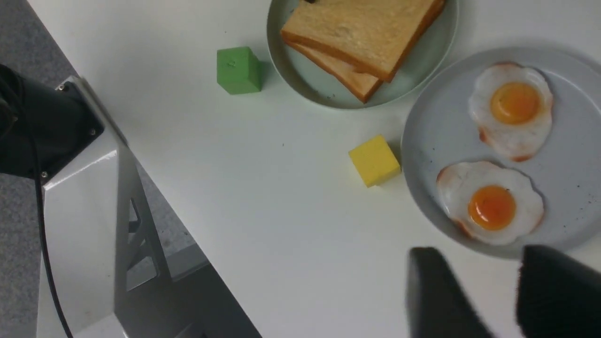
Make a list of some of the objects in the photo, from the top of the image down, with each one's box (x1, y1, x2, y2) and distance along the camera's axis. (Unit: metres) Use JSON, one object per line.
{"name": "light green plate", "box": [267, 0, 461, 109], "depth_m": 0.445}
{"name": "toast bread slice", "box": [281, 0, 446, 82], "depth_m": 0.391}
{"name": "toast bread slice", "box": [285, 40, 383, 104], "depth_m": 0.413}
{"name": "gray plate", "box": [402, 47, 601, 259], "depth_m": 0.405}
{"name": "green cube", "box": [217, 47, 262, 94], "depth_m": 0.430}
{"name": "fried egg", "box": [469, 63, 553, 162], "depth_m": 0.386}
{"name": "yellow cube", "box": [349, 135, 401, 187], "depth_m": 0.383}
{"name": "fried egg", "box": [437, 161, 544, 246], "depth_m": 0.375}

